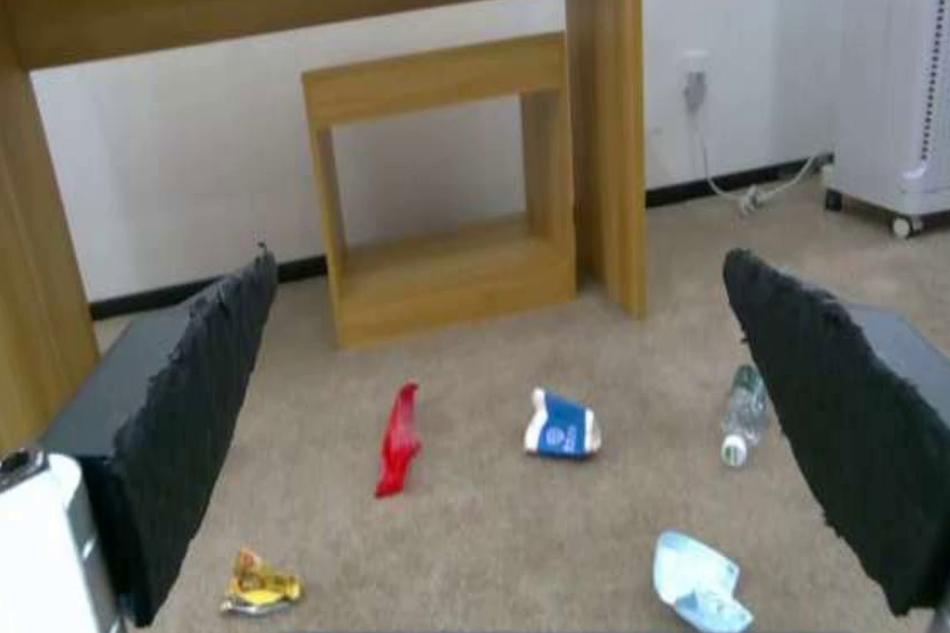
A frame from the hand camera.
Measured end to end, the blue-white carton at [561, 424] is approximately 4.5 inches.
Measured in 3D, the distance from the blue-white carton at [561, 424] to the yellow wrapper at [259, 583] is 18.4 inches.
The 3D distance between the red wrapper at [400, 436] and the bottle at [743, 414] comes to 21.4 inches.
